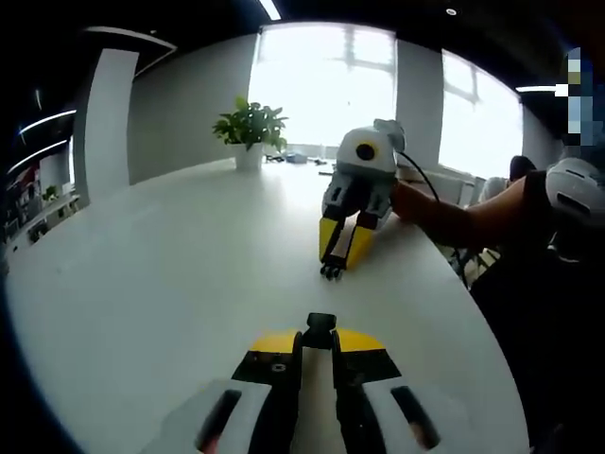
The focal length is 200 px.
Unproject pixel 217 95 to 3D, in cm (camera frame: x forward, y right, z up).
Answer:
(176.8, -114.1, 173.8)

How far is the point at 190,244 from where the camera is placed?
0.24 m

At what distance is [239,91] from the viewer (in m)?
1.78

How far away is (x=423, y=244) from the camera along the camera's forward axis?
0.28 metres

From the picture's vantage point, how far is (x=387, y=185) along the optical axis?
0.797ft

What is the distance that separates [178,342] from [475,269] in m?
2.24

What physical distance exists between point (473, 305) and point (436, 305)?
0.05 meters

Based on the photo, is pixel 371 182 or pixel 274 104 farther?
pixel 274 104

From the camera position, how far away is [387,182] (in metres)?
0.24

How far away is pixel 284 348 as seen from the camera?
3.40 inches

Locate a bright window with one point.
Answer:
(326, 80)

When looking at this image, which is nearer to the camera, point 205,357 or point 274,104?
point 205,357

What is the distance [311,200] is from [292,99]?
7.001ft

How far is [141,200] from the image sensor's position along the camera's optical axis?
43.5 centimetres

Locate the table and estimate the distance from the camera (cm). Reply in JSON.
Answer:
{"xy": [151, 285], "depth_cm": 15.5}

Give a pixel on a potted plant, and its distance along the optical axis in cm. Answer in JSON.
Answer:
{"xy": [248, 132], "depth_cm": 74.8}

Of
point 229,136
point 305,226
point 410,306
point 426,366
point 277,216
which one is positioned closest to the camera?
point 426,366

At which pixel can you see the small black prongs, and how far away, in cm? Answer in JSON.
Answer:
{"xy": [332, 272], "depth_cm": 19.7}

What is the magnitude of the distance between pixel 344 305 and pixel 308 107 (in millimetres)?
2368

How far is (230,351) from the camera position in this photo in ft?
0.37

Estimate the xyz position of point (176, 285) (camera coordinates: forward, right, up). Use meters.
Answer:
(0.164, -0.136, -0.047)
